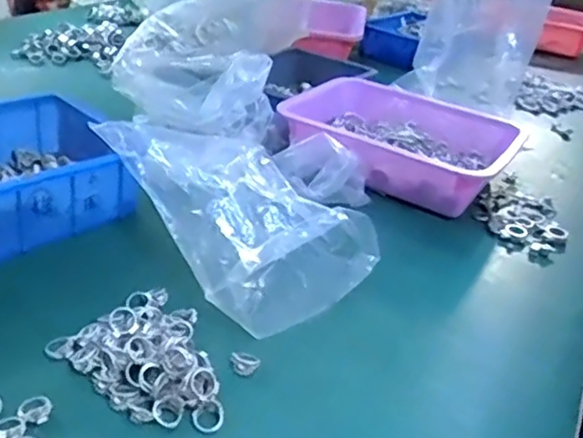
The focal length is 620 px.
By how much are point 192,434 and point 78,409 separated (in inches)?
3.40

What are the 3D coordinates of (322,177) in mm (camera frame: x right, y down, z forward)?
(37, -50, 734)

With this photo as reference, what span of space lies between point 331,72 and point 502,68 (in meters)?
0.308

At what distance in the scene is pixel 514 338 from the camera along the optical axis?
603 mm

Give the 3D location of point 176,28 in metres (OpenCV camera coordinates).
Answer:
(-0.209, -0.348, 1.113)

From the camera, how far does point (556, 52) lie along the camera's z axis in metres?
1.310

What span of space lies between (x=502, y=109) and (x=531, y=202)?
0.326m

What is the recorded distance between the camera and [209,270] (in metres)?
0.596

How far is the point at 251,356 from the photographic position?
52.6 centimetres

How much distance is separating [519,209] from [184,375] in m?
0.490

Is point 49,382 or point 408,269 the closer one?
point 49,382

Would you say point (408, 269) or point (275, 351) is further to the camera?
point (408, 269)

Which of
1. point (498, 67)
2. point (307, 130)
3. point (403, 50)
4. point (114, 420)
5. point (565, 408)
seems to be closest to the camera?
point (114, 420)

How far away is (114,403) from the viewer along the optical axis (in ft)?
1.545

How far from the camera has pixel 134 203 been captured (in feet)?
2.279

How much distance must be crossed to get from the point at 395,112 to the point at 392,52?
407 millimetres

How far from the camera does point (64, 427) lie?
45.2 centimetres

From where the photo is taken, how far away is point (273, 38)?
116.2cm

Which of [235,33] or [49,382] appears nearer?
[49,382]

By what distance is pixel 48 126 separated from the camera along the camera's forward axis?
0.776m

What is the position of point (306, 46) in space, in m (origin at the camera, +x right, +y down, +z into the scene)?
(0.029, -0.332, 1.175)

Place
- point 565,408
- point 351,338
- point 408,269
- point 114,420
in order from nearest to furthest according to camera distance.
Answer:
point 114,420, point 565,408, point 351,338, point 408,269

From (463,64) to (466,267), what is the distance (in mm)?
550
